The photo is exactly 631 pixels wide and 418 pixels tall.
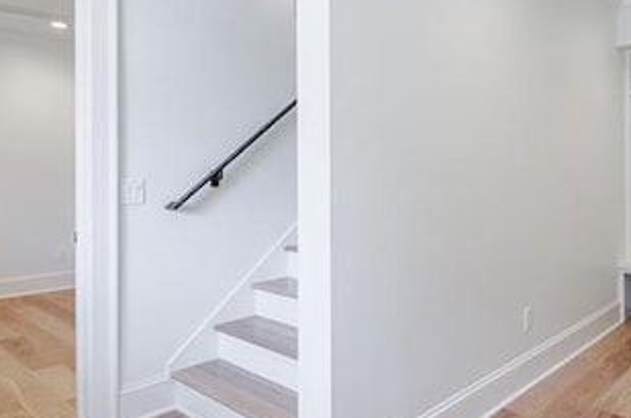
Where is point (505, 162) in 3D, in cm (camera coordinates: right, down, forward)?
(95, -24, 265)

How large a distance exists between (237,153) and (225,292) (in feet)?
2.41

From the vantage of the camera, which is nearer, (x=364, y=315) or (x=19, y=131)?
(x=364, y=315)

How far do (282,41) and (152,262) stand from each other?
142 cm

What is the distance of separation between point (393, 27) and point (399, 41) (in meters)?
0.06

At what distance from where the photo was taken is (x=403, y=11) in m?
2.03

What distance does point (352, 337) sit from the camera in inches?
74.6

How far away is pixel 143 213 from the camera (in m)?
2.61

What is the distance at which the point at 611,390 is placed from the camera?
110 inches

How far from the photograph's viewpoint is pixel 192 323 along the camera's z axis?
2.79m

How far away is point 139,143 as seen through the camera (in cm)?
257

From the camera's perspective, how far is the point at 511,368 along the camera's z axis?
273cm

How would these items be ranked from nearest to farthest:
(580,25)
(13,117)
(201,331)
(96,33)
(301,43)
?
(301,43), (96,33), (201,331), (580,25), (13,117)

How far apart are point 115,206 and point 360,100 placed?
1.26m

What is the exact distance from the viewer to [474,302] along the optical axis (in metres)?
2.49

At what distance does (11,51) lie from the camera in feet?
17.3

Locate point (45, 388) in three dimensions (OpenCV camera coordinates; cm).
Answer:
(-141, 94, 303)

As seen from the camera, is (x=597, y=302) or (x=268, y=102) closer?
(x=268, y=102)

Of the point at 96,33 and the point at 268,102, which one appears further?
the point at 268,102

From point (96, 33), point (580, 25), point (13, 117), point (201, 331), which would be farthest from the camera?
point (13, 117)

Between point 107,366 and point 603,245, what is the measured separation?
3198mm

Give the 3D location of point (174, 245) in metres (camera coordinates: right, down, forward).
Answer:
(-0.67, 0.17, 2.72)

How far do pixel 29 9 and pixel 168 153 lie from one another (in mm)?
2835
